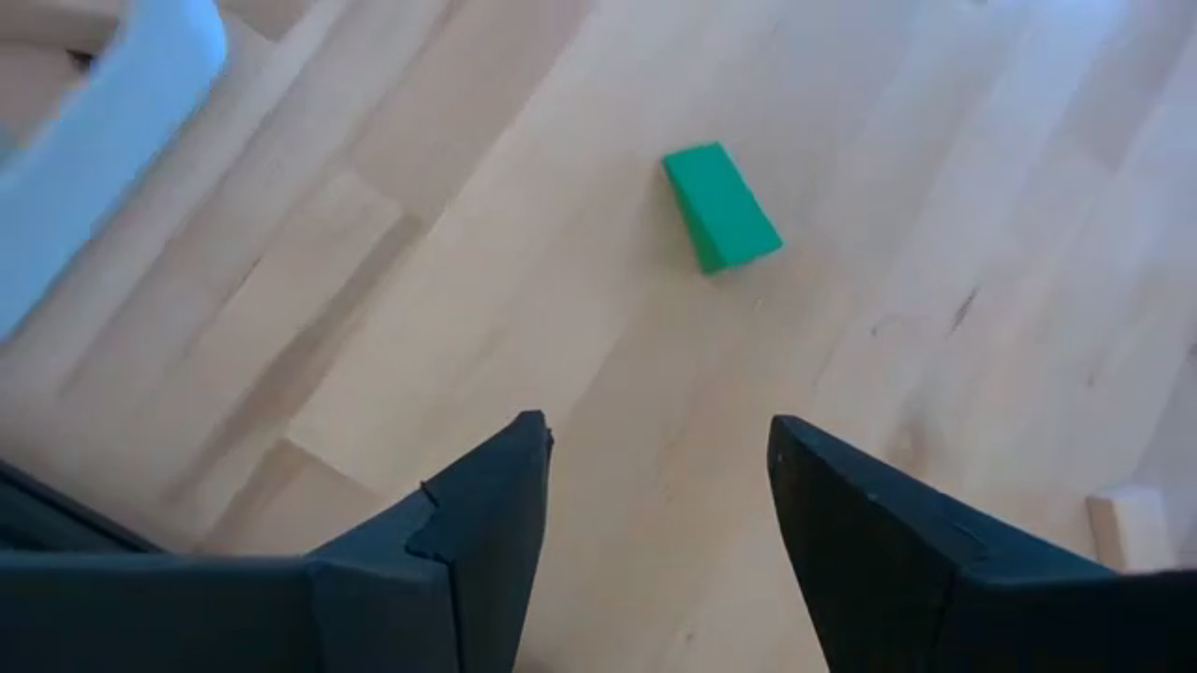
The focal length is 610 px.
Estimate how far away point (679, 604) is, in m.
0.272
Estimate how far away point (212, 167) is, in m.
0.242
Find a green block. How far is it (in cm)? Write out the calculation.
Location: (734, 234)
Edges: (682, 218), (751, 193)
Size in pixels = sqrt((751 - 682)**2 + (218 - 193)**2) = 73 px
Actual size ~ 3.3 cm
Depth = focal length * actual size / size in pixels = 610 * 3.3 / 73 = 27.6 cm
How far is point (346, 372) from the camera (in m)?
0.248
